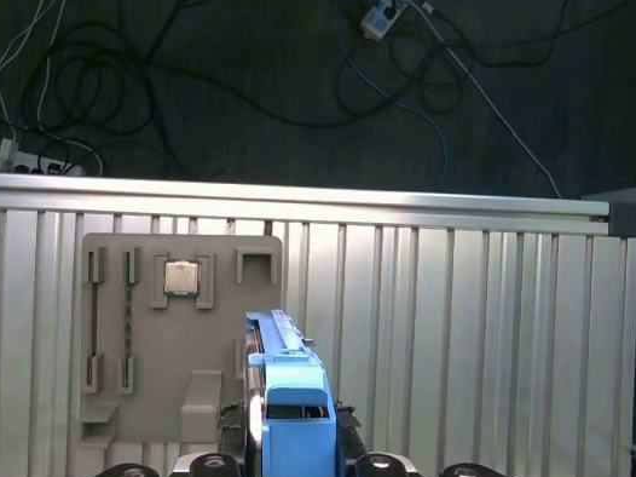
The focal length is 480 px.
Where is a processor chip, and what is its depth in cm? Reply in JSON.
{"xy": [180, 276], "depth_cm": 48.4}
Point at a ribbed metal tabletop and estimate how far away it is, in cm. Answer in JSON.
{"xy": [452, 316], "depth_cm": 51.5}
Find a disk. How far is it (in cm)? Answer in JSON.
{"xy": [292, 430], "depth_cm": 13.3}
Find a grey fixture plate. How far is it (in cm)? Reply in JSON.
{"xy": [144, 362], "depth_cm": 49.5}
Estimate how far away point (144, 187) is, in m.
0.50
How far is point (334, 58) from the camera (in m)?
1.31
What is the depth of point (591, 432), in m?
0.52
